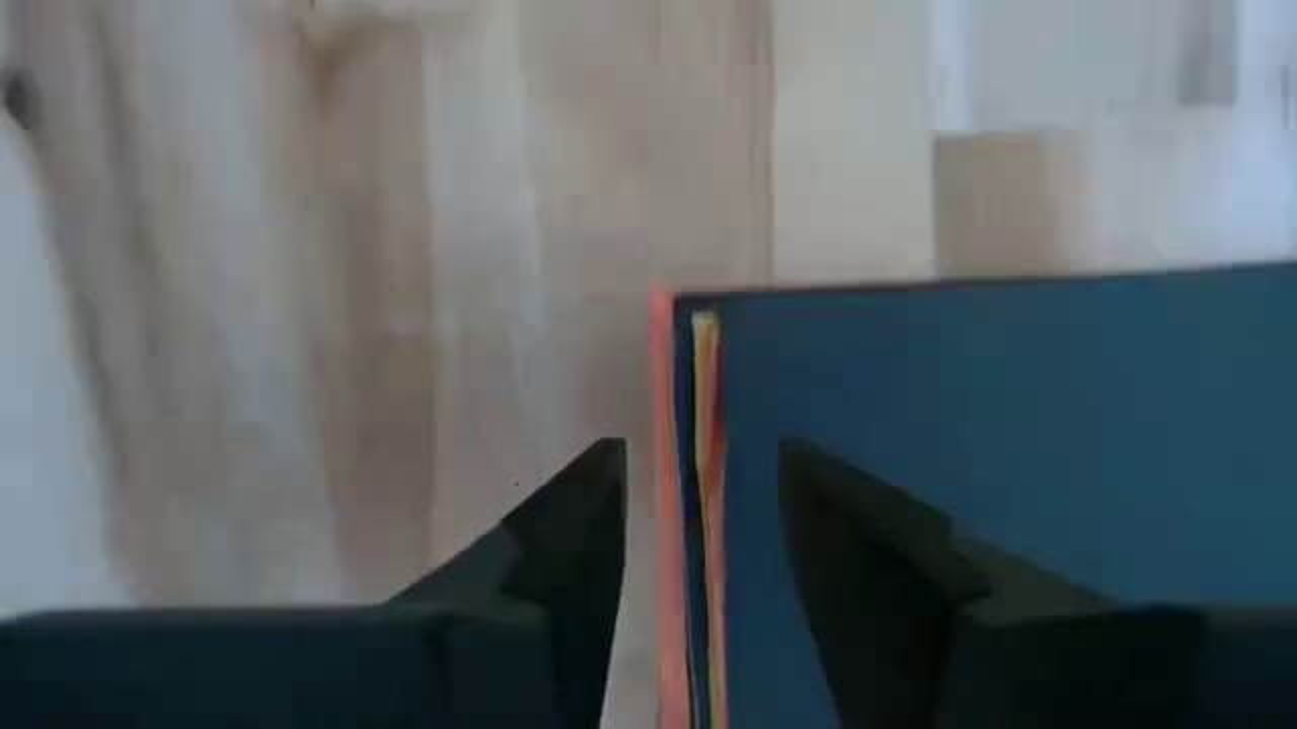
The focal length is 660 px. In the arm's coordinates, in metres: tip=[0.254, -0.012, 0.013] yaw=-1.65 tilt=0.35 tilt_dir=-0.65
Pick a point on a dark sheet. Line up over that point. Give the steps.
Dark sheet: at (1014, 428)
Where the gripper would land: (672, 447)
Error right in the image ≈ 0.080 m
Error up in the image ≈ 0.001 m
Image right, in the arm's axes = (cos(yaw), sin(yaw)) = (cos(-1.65), sin(-1.65)) = (-0.079, -0.997)
Image up, in the arm's axes = (-sin(yaw), cos(yaw)) = (0.997, -0.079)
Move = error right × image right + error up × image up = 0.080 × (-0.079, -0.997) + 0.001 × (0.997, -0.079) = (-0.005, -0.080) m
Target = tip + move = (0.254, -0.012) + (-0.005, -0.080) = (0.249, -0.092) m
Length of the move = √((-0.005)² + (-0.080)²) = 0.080 m
Lined up before the move (within 0.02 m)? 0.080 ≥ 0.02, so no
